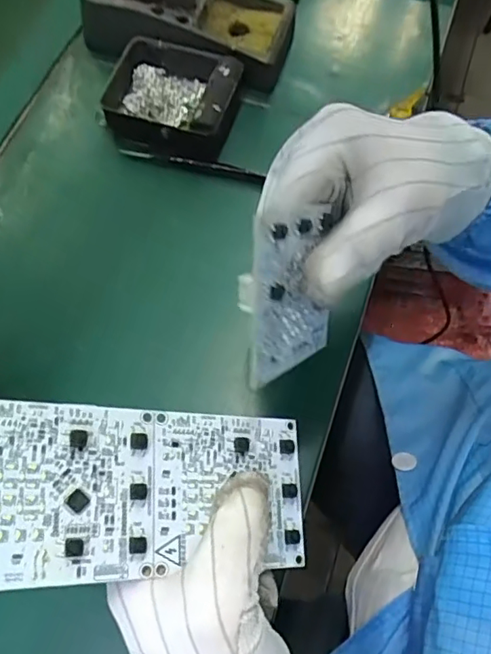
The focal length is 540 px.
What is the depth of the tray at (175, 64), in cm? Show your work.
Edges: (106, 85), (236, 114)
Physical size ~ 10.3 cm
Size in the image = sqrt((236 - 106)**2 + (114 - 85)**2) = 133 px
Distance = focal length * physical size / size in the image = 540 * 10.3 / 133 = 41.8 cm
